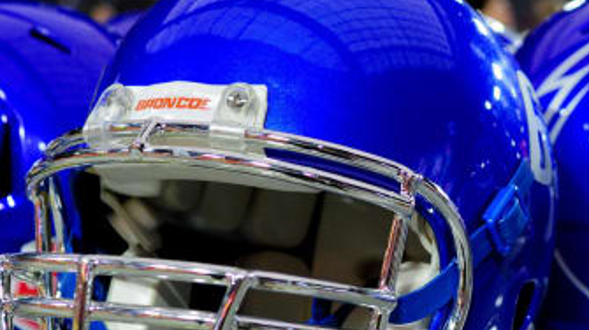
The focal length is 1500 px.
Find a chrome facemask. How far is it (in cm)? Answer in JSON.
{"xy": [222, 323], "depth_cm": 64.2}
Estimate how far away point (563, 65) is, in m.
0.916
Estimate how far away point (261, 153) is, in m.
0.678
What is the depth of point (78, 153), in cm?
68.9
